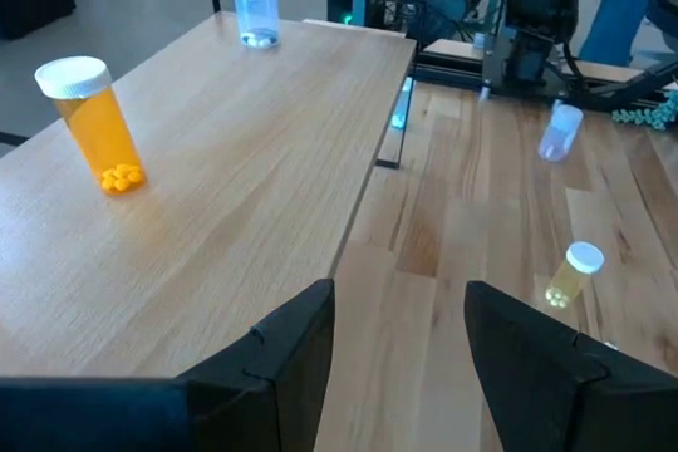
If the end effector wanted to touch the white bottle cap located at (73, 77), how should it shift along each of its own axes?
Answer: 5.3 in left, 2.3 in up, 3.2 in forward
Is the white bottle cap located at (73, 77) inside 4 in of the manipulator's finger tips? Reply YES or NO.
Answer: NO
